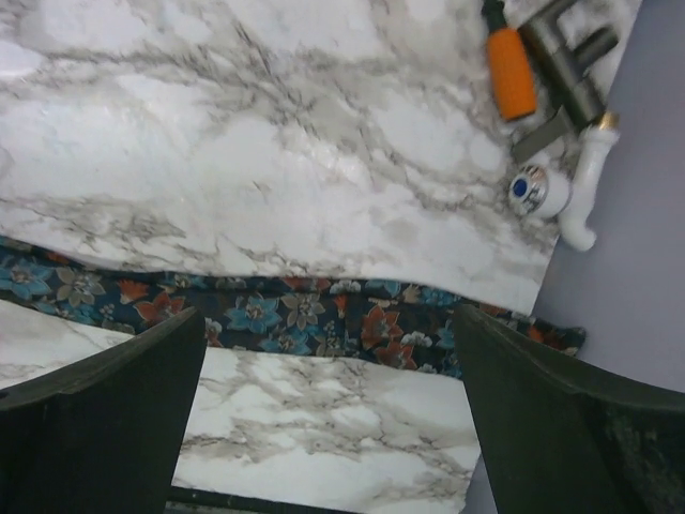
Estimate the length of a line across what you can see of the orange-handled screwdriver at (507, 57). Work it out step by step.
Physical size ≈ 2.6 cm
Edges: (488, 61), (526, 55)
Apparent size = √((526 - 488)² + (61 - 55)²) = 38 px
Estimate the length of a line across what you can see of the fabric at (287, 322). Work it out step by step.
Physical size ≈ 6.0 cm
Edges: (284, 353), (294, 277)
Apparent size = √((294 - 284)² + (353 - 277)²) = 77 px
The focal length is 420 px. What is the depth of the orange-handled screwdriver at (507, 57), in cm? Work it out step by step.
Distance from the camera = focal length · physical size / apparent size = 420 · 2.6 / 38 = 28.7 cm
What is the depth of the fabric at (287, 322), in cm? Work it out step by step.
Distance from the camera = focal length · physical size / apparent size = 420 · 6.0 / 77 = 32.7 cm
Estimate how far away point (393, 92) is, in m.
0.316
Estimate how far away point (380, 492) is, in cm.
37.7
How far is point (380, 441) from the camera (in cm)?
36.7
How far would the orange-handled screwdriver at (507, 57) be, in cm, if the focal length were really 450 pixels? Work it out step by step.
Distance from the camera = focal length · physical size / apparent size = 450 · 2.6 / 38 = 30.8 cm
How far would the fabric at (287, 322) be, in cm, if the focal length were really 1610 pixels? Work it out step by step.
Distance from the camera = focal length · physical size / apparent size = 1610 · 6.0 / 77 = 125.5 cm
